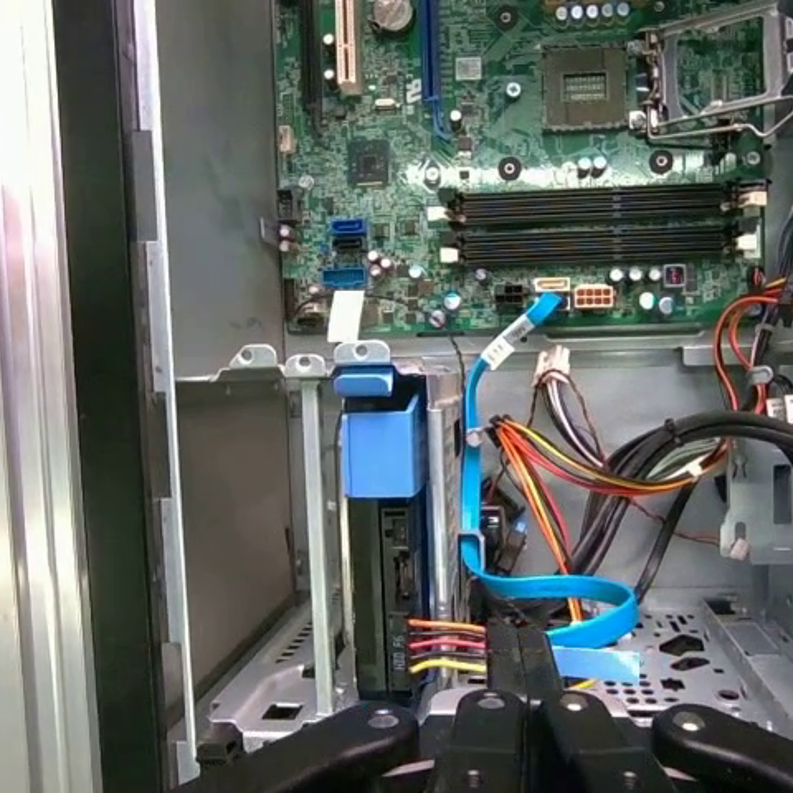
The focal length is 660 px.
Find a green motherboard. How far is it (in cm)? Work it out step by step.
Position in the image: (471, 166)
Endpoints: (278, 167), (762, 167)
Apparent size = 762 - 278 = 484 px
Physical size ≈ 24.8 cm
Depth = focal length × physical size / apparent size = 660 × 24.8 / 484 = 33.8 cm
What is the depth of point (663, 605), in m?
0.352
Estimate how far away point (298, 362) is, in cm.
20.2
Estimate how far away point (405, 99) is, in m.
0.337
